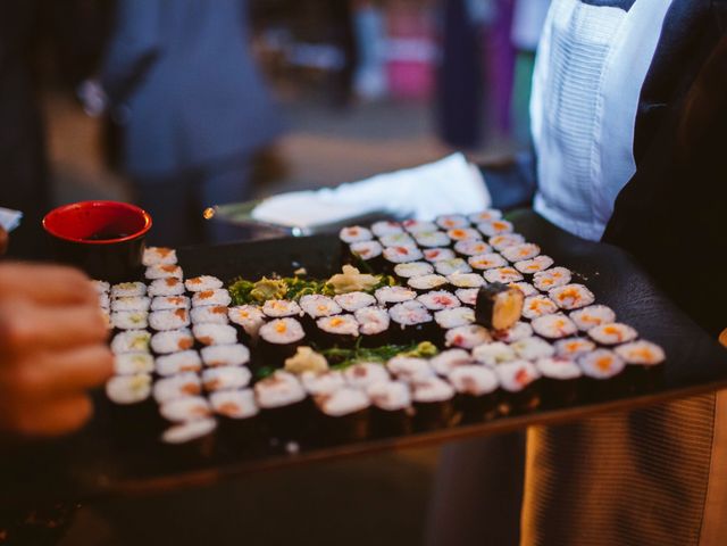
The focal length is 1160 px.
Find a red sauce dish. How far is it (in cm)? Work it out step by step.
Location: (100, 238)
Endpoints: (43, 224), (143, 248)
Size in pixels = sqrt((143 - 43)**2 + (248 - 224)**2) = 103 px
Real size ~ 6.8 cm
Depth = focal length * real size / size in pixels = 1160 * 6.8 / 103 = 76.6 cm
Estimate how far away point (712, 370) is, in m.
0.68
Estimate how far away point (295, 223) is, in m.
0.89
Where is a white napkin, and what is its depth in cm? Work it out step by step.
Location: (384, 197)
Endpoints: (252, 215), (484, 183)
Size in pixels = sqrt((484 - 252)**2 + (215 - 183)**2) = 234 px
Real size ~ 18.9 cm
Depth = focal length * real size / size in pixels = 1160 * 18.9 / 234 = 93.7 cm
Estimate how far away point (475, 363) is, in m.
0.69
